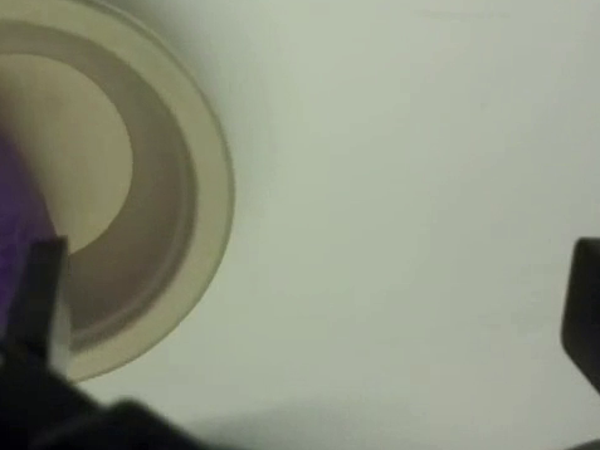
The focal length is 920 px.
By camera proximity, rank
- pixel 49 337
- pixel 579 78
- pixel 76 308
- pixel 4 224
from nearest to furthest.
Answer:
pixel 49 337
pixel 4 224
pixel 76 308
pixel 579 78

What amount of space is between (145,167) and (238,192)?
42 millimetres

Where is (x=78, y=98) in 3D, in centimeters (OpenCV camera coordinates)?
(-8.2, -4.7, 33.3)

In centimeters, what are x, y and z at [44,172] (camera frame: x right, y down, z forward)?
(-9.7, -2.0, 34.1)

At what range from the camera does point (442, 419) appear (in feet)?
1.43

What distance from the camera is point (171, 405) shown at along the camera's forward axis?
1.332ft

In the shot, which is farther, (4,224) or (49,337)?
(4,224)

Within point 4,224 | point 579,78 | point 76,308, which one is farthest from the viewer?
point 579,78

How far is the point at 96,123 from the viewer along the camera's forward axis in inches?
13.31

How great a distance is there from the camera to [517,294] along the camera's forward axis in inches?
16.27

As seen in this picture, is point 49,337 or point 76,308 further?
point 76,308

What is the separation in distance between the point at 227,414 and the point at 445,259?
0.12m

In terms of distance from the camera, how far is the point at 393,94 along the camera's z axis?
0.36 meters

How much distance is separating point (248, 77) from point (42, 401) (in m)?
0.25

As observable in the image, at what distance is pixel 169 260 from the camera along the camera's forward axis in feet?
1.10

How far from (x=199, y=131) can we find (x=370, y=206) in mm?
95

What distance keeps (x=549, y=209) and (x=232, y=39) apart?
0.15 metres

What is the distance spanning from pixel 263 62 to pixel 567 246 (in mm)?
153

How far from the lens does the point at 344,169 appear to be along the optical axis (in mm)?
371

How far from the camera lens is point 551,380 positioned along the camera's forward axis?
437mm

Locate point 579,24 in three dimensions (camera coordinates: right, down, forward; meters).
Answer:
(0.102, -0.075, 0.363)

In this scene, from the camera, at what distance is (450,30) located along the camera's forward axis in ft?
1.16

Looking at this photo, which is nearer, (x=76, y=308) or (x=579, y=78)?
(x=76, y=308)
